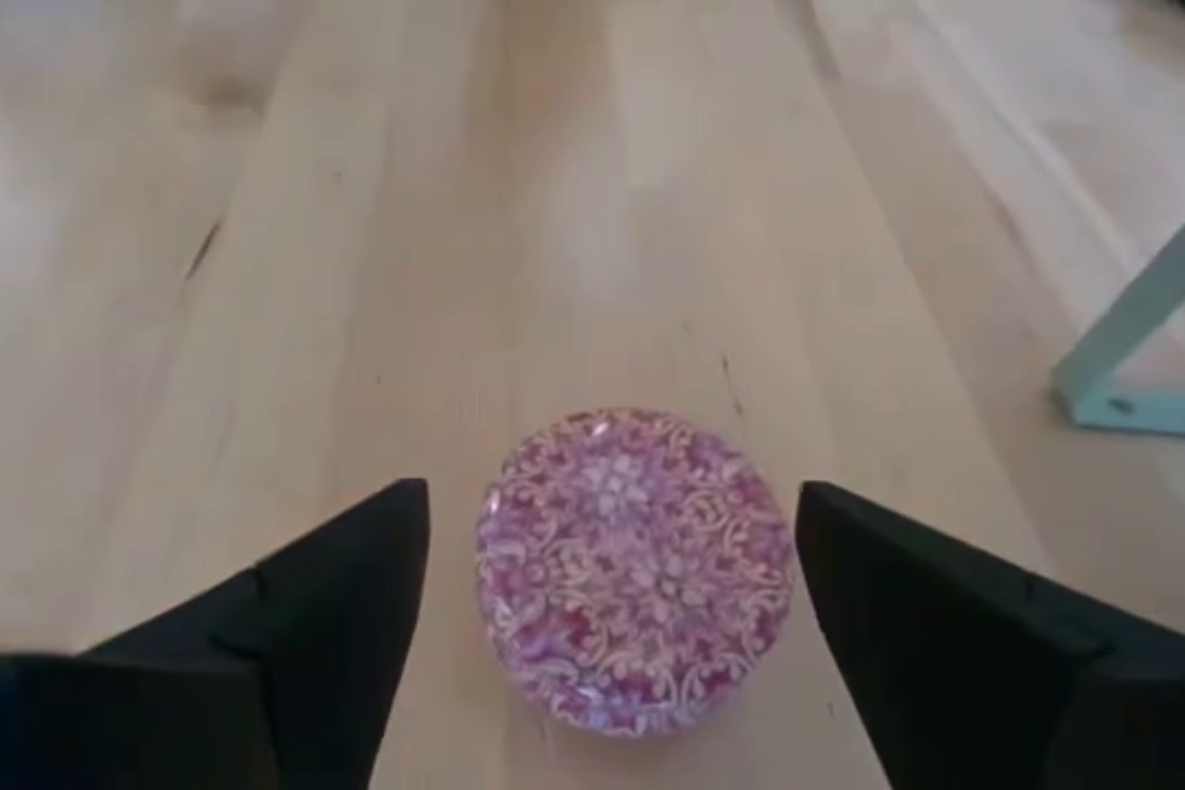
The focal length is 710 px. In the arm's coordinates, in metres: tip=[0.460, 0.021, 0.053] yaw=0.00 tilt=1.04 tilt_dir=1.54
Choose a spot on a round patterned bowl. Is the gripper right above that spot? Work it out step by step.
Round patterned bowl: at (633, 525)
Where the gripper would land: (604, 585)
Gap right in the image ~ 0.006 m
Gap up in the image ~ 0.012 m
Image right, in the arm's axes = (cos(yaw), sin(yaw)) = (cos(0.00), sin(0.00)) = (1.000, 0.000)
Image up, in the arm's axes = (-sin(yaw), cos(yaw)) = (0.000, 1.000)
Move = gap right * image right + gap up * image up = 0.006 * (1.000, 0.000) + 0.012 * (0.000, 1.000) = (0.006, 0.012) m
New position = tip + move = (0.460, 0.021) + (0.006, 0.012) = (0.466, 0.033) m
Distance to move = sqrt(0.006**2 + 0.012**2) = 0.013 m
Lined up (within 0.02 m)? 0.013 < 0.02, so yes
